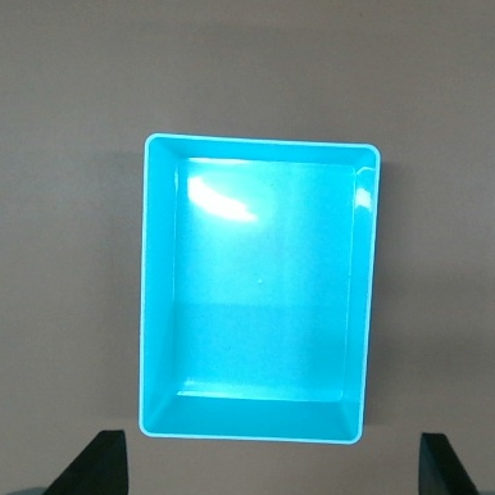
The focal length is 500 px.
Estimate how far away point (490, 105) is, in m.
0.611
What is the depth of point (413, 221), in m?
0.622
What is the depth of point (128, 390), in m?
0.631
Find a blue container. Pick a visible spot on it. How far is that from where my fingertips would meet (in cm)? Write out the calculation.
Where the fingertips would meet: at (272, 461), depth ≈ 16.4 cm
Blue container: at (262, 226), depth ≈ 61.9 cm
Forward = object depth - fingertip depth = 61.9 - 16.4 = 45.5 cm
Right of the fingertips ≈ -4.2 cm
Down from the fingertips ≈ -12.1 cm
Total distance = √(forward² + right² + down²) = √(45.5² + (-4.2)² + (-12.1)²) = 47.3 cm
